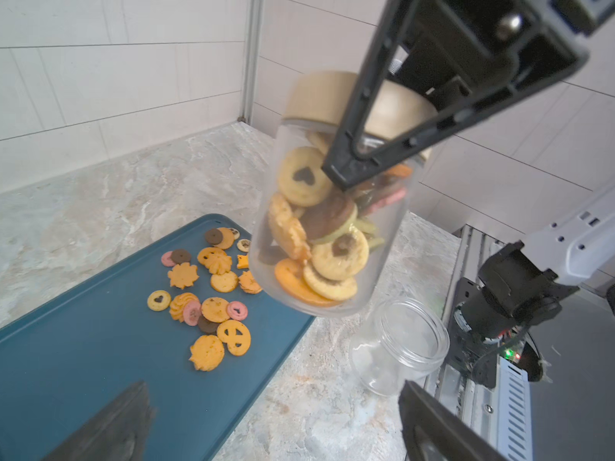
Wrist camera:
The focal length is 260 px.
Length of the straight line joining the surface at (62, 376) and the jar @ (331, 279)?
12.3 inches
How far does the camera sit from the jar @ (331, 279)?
5.7 inches
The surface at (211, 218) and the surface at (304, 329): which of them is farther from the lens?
the surface at (211, 218)
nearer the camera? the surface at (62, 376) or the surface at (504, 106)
the surface at (504, 106)
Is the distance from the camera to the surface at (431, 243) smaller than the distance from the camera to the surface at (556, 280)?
no
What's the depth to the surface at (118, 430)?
2.7 inches
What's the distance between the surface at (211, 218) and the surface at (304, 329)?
10.0 inches
